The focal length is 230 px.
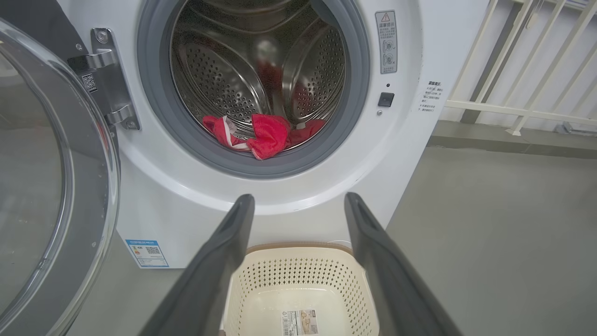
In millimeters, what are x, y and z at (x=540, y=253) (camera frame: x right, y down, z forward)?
(846, 259, 748)

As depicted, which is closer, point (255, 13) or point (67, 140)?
point (67, 140)

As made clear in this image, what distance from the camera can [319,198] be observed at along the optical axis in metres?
0.47

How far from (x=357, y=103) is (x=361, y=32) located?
9.9cm

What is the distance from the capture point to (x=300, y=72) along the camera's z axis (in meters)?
0.63

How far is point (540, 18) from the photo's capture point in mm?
1024

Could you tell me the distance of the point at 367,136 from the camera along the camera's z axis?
1.325 ft

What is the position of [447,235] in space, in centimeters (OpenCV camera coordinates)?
(52.5, 19.8, 78.9)

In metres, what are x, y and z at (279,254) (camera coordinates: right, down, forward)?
(-0.046, 0.175, 0.525)

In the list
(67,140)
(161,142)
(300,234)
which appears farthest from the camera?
(300,234)

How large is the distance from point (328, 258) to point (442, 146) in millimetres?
1217

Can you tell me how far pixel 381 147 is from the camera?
0.41 metres

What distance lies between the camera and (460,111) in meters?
1.53

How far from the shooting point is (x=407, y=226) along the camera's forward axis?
2.641 feet

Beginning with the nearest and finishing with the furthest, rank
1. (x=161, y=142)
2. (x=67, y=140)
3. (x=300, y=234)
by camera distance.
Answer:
(x=67, y=140) → (x=161, y=142) → (x=300, y=234)

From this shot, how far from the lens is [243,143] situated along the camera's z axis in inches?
19.09

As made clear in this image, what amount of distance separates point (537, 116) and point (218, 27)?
5.897 ft

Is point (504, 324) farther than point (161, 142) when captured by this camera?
Yes

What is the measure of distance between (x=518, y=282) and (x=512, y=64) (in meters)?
1.20

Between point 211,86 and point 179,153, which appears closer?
point 179,153

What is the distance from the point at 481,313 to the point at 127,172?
876 mm

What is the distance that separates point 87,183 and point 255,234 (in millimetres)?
324

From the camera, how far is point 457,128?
1.46m
